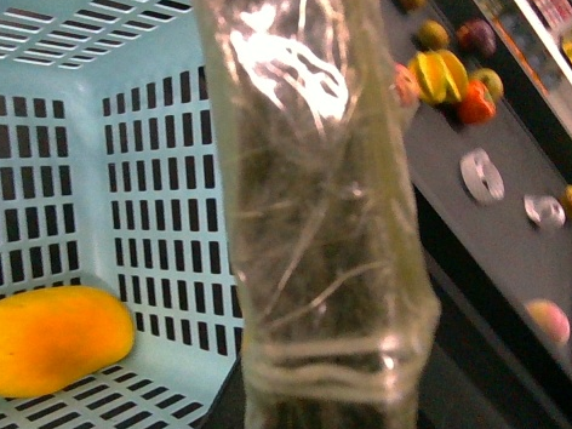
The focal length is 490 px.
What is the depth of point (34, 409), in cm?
27.8
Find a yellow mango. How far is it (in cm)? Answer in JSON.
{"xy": [40, 342], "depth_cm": 28.1}
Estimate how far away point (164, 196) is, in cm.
31.3
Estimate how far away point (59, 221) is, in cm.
33.3
